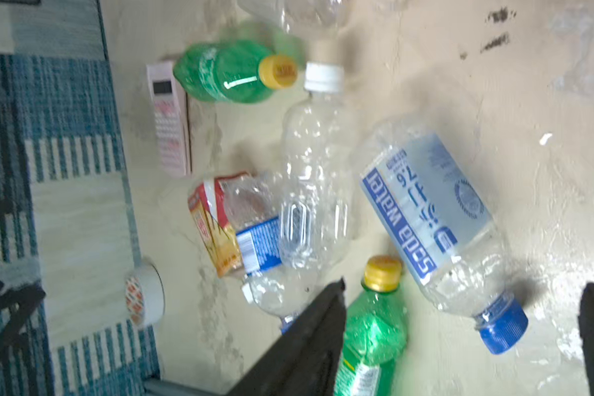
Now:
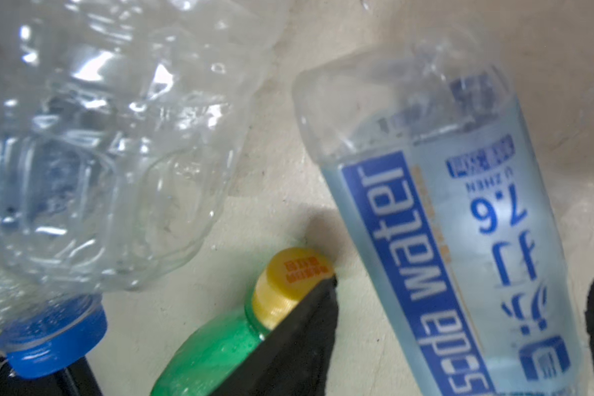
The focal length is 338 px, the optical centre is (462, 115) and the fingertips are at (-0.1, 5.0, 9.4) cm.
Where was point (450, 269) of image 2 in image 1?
[399, 206]
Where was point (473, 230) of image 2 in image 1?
[399, 186]
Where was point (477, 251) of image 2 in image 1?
[404, 194]
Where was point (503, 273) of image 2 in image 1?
[414, 201]
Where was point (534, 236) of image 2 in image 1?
[422, 184]
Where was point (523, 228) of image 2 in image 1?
[416, 181]
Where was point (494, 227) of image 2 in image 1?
[405, 183]
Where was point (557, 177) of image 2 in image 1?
[478, 175]
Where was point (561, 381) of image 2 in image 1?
[454, 249]
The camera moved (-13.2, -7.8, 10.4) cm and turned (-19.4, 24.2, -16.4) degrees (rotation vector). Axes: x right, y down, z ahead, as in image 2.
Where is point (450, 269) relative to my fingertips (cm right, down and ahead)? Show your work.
In image 1: (399, 206)
Lens distortion: small
Corrected for the turn = (399, 206) rotated by (19.4, -24.2, 16.4) degrees = (221, 47)
Disparity in x = 221 - 450 = -229 px
Pixels from centre = 221 - 462 = -241 px
Depth = (focal length * move right - pixels from centre * move ahead) / disparity = (338 * (-13.2) - (-241) * 10.4) / (-229) = (-4461.6 - (-2506.4)) / (-229) = -1955.2 / (-229) = 8.5 cm
Right of the camera ≈ -0.3 cm
Down from the camera ≈ 3.6 cm
Offset = (right, down, depth) - fingertips = (-0.3, 3.6, 8.5) - (-0.1, 5.0, 9.4) = (-0.2, -1.4, -0.9) cm
Would closing now pinch that exact spot? maybe
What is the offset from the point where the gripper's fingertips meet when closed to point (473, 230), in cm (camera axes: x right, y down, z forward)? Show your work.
In image 1: (399, 186)
Lens distortion: small
Corrected for the turn = (399, 186) rotated by (19.4, -24.2, 16.4) degrees = (224, 24)
Disparity in x = 224 - 473 = -249 px
Pixels from centre = 224 - 462 = -238 px
Depth = (focal length * move right - pixels from centre * move ahead) / disparity = (338 * (-13.2) - (-238) * 10.4) / (-249) = (-4461.6 - (-2475.2)) / (-249) = -1986.4 / (-249) = 8.0 cm
Right of the camera ≈ 0.2 cm
Down from the camera ≈ 2.5 cm
Offset = (right, down, depth) - fingertips = (0.2, 2.5, 8.0) - (-0.1, 5.0, 9.4) = (0.3, -2.5, -1.4) cm
Would closing now pinch that exact spot? no
